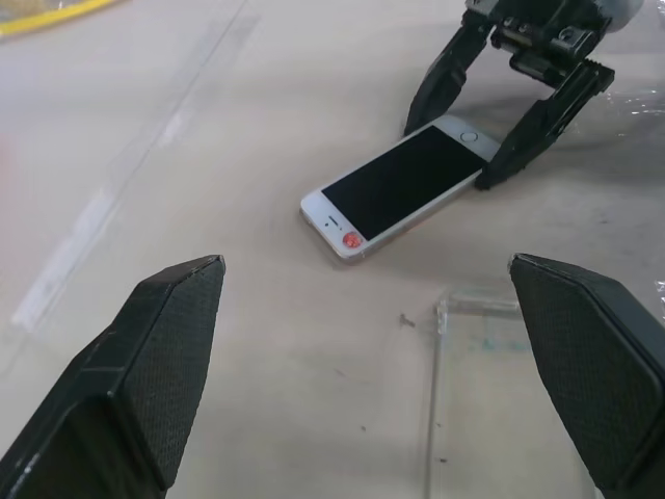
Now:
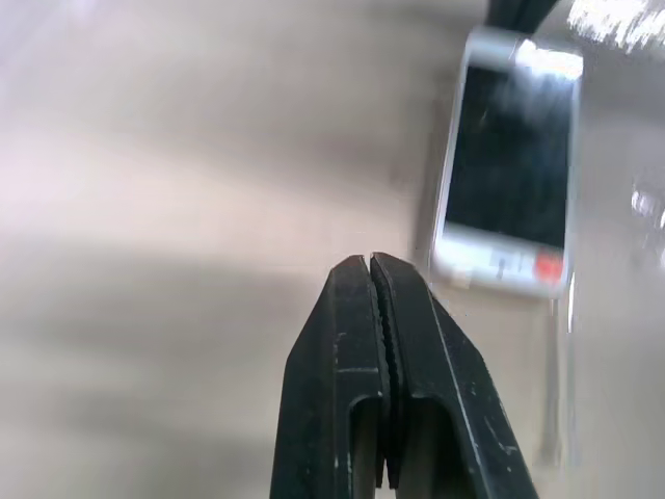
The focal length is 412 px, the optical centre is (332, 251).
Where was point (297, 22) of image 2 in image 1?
[307, 209]
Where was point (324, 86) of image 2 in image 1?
[333, 267]
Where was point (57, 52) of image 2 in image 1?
[122, 274]
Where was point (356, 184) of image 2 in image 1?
[367, 364]
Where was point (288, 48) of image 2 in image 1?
[300, 236]
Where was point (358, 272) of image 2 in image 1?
on the gripper
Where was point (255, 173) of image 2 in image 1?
[276, 365]
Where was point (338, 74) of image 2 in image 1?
[344, 253]
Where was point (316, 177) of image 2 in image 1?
[330, 361]
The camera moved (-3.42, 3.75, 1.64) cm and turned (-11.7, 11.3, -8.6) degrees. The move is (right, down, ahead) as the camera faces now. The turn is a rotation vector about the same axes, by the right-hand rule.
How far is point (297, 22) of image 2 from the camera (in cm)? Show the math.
Same point in image 1: (307, 209)
Lens distortion: small
With the camera's turn undone = (307, 209) rotated by (11.7, -11.3, 8.6) degrees = (234, 108)
Parallax in y = 108 − 22 = 86 px
Pixels from centre = 108 − 251 = -143 px
Depth = (focal length × move down − pixels from centre × move ahead) ÷ parallax = (412 × 3.75 − (-143) × 1.64) ÷ 86 = (1545 − (-234.52)) ÷ 86 = 1779.52 ÷ 86 = 20.7 cm
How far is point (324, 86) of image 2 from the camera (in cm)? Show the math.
Same point in image 1: (333, 267)
Lens distortion: small
With the camera's turn undone = (333, 267) rotated by (11.7, -11.3, 8.6) degrees = (254, 175)
Parallax in y = 175 − 86 = 89 px
Pixels from centre = 175 − 251 = -76 px
Depth = (focal length × move down − pixels from centre × move ahead) ÷ parallax = (412 × 3.75 − (-76) × 1.64) ÷ 89 = (1545 − (-124.64)) ÷ 89 = 1669.64 ÷ 89 = 18.8 cm
